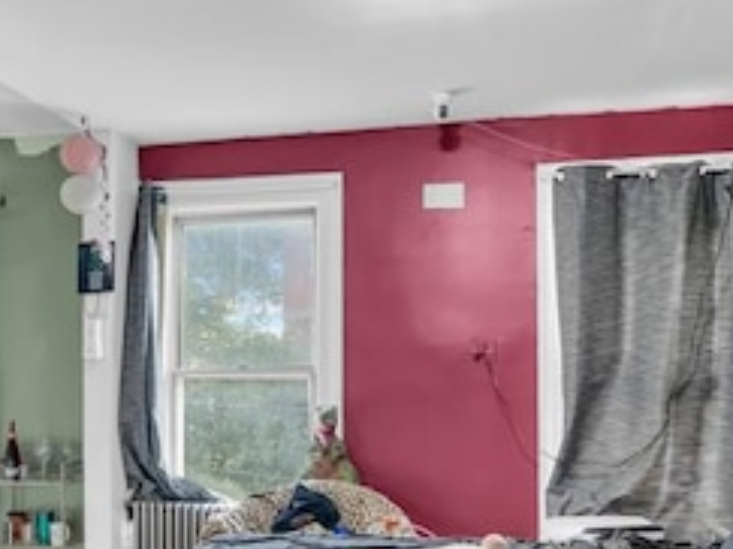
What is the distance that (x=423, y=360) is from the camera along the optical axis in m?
4.31

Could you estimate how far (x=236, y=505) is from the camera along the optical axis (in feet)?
12.9

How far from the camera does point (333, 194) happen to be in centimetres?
447

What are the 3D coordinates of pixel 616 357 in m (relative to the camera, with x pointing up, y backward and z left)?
(-0.40, -4.12, -1.16)

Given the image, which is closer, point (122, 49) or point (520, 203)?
point (122, 49)

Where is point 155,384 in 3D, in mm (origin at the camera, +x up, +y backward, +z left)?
(-576, -4434, 1084)

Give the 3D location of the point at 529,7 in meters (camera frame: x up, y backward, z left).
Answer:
(0.87, -3.12, -0.54)

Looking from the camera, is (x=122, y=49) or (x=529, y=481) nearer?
(x=122, y=49)

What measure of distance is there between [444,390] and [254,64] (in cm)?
175

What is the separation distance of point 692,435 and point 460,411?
3.48ft

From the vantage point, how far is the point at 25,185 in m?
4.65

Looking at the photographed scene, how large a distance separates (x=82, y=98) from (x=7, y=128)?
862 mm

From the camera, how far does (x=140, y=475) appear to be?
433 cm

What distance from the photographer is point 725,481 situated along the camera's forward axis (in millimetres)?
3931

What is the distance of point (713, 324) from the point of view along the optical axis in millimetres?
4066

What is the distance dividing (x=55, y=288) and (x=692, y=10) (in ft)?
10.5

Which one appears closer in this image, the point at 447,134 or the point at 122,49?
the point at 122,49

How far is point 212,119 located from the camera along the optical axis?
429cm

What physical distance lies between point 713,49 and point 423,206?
4.74 ft

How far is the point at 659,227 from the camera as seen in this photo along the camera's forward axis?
4137 millimetres

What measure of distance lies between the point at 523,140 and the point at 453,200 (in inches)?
16.8
